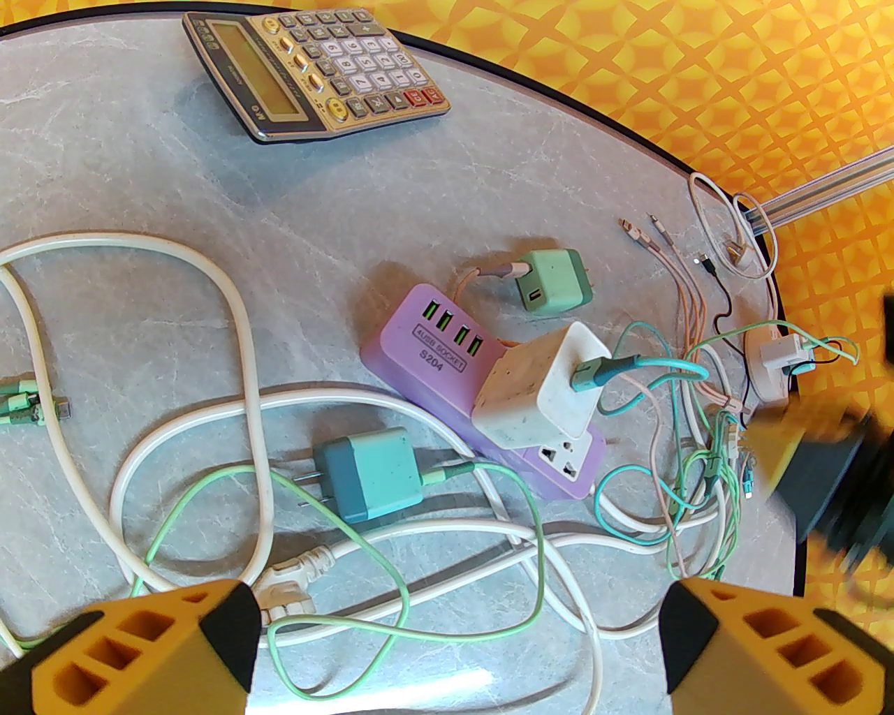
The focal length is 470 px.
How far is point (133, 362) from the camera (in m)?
0.195
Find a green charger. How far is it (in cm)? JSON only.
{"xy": [557, 286], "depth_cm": 30.1}
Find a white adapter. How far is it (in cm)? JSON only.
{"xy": [526, 403], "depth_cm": 20.5}
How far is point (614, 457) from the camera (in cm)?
33.4
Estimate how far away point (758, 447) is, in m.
0.202
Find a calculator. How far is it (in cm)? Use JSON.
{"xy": [324, 72], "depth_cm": 25.2}
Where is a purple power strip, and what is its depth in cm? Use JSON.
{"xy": [433, 353], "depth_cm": 24.5}
